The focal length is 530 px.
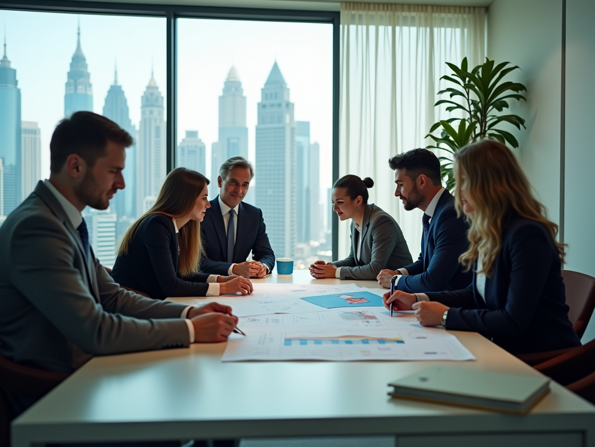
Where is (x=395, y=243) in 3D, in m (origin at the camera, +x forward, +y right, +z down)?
(3.34, 0.62, 0.13)

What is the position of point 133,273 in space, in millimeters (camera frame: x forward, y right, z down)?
(2606, -813, 247)

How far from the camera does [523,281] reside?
64.1 inches

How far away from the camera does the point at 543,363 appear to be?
1.63 meters

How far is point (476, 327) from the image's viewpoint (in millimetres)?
1709

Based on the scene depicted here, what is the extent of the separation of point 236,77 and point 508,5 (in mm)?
2577

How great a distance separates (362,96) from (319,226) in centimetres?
134

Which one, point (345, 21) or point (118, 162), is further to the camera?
point (345, 21)

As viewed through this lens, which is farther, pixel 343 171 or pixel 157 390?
pixel 343 171

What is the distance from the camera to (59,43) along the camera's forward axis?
16.5 ft

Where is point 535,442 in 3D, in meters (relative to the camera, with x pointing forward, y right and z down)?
(1.07, 0.49, 0.45)

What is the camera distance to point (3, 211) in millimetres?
5076

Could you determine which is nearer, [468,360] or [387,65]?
[468,360]

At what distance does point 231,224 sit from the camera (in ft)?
12.0

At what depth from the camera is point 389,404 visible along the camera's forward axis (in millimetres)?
1111

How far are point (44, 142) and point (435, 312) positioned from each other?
4541mm

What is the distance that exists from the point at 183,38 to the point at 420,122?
2452mm

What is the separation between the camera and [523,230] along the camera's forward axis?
1.67 metres

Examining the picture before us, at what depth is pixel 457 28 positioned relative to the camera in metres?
5.16

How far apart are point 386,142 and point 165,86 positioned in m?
2.20

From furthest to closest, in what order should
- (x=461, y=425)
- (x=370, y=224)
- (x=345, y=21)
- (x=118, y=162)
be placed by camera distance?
(x=345, y=21)
(x=370, y=224)
(x=118, y=162)
(x=461, y=425)

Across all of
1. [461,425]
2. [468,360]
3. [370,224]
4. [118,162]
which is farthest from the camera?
[370,224]

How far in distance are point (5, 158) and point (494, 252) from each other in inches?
191
